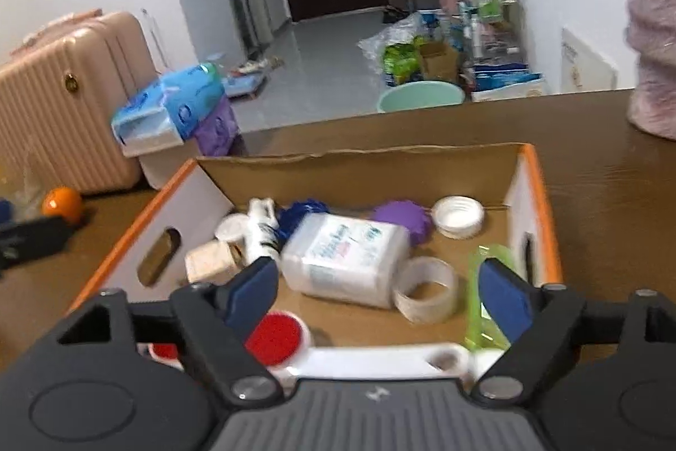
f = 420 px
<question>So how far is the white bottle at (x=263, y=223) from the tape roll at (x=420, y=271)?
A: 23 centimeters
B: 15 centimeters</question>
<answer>B</answer>
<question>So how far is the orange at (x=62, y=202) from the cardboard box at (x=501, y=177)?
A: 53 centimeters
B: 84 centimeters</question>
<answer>A</answer>
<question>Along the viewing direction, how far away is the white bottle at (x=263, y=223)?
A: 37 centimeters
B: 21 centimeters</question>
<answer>A</answer>
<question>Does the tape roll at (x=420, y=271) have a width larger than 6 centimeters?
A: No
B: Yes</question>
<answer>A</answer>
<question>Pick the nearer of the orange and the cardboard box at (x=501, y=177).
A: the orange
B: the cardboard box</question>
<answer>B</answer>
